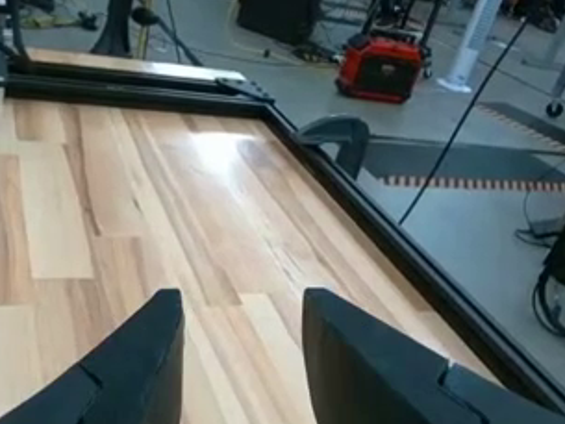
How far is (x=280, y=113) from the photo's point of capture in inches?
28.04

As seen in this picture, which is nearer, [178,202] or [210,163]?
[178,202]

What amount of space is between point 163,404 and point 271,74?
11.726 feet

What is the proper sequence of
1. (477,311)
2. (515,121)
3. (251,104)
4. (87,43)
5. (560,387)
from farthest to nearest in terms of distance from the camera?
(515,121) > (87,43) > (251,104) > (477,311) > (560,387)

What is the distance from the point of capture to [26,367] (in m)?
0.302

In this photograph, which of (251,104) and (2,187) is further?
(251,104)

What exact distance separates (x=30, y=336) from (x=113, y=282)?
7.3 cm

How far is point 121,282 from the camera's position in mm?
386

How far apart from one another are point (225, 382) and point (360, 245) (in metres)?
0.220

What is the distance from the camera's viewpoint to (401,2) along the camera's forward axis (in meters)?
3.911

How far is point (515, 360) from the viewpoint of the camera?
0.416 m

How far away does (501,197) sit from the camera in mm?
2931

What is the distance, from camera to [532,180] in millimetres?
3244

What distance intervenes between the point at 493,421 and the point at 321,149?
1.937ft

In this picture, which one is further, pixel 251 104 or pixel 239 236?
pixel 251 104

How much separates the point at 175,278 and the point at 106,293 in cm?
5.2

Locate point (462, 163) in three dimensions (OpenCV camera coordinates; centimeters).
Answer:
(89.0, -24.5, 319.9)

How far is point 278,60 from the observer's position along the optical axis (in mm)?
3877

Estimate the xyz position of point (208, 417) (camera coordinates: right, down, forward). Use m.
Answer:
(-0.040, 0.108, 0.314)

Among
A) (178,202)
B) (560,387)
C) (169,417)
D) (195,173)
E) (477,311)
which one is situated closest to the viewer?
(169,417)

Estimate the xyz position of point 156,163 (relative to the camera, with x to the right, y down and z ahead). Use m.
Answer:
(-0.118, -0.045, 0.549)

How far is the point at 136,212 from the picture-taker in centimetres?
46.6

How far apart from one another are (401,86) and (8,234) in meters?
3.467
